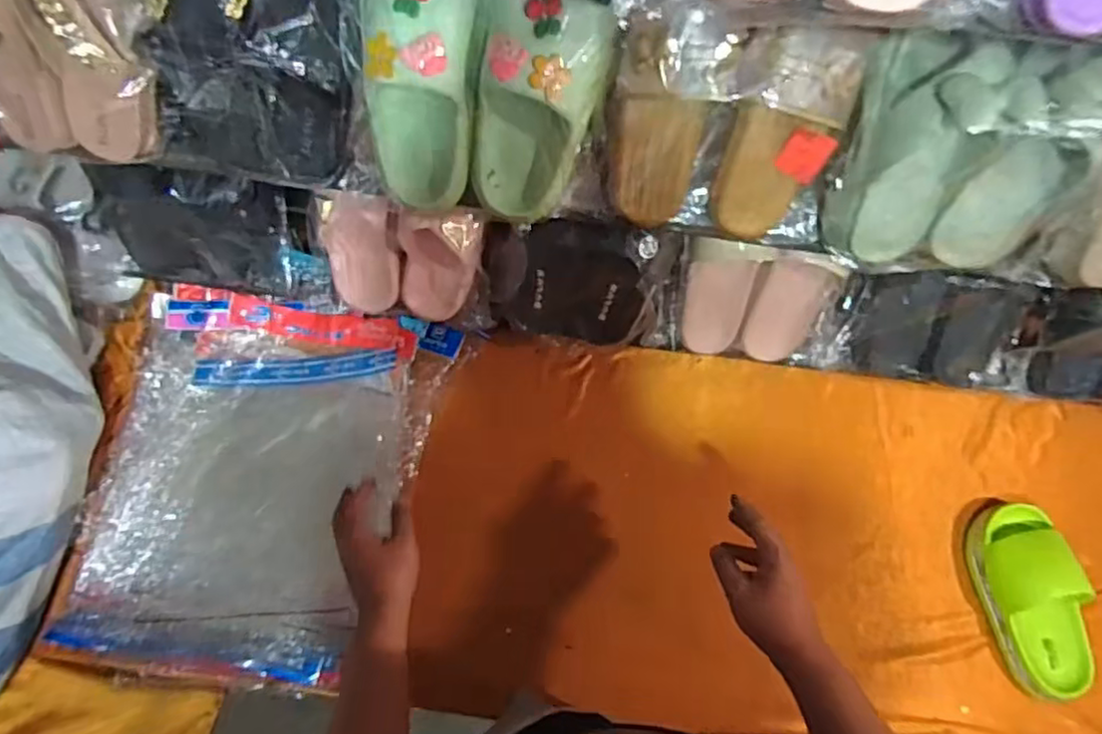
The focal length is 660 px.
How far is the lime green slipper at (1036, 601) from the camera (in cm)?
82.7
